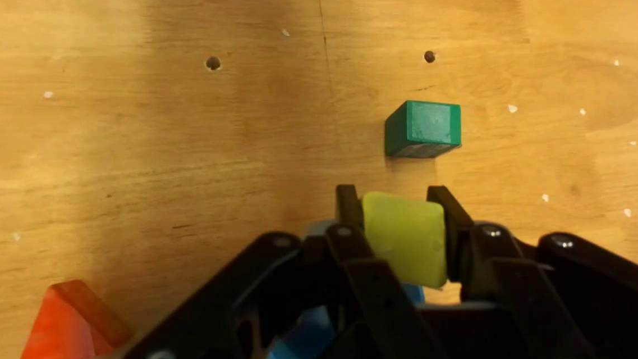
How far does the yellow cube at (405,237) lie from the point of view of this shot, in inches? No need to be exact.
6 inches.

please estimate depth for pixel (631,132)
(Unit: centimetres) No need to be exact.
34 centimetres.

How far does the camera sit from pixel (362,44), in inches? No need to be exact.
12 inches.

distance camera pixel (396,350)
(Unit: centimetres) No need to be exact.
7 centimetres.

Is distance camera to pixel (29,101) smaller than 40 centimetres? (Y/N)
Y.

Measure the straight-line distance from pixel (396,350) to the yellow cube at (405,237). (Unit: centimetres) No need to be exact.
8 centimetres.

